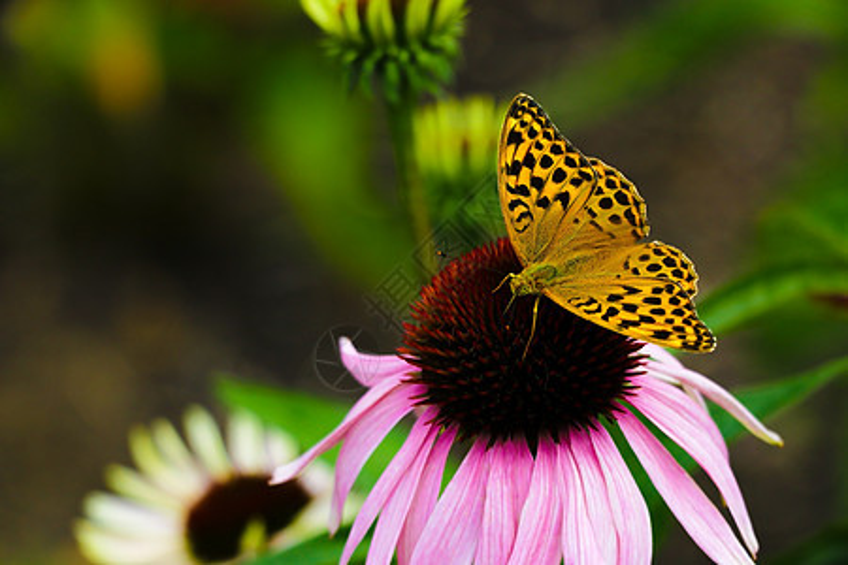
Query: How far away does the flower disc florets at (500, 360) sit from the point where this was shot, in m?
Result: 0.257 meters
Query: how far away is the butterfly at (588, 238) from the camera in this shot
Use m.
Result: 0.249 meters
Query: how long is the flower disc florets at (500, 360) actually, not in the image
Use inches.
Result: 1.6 inches
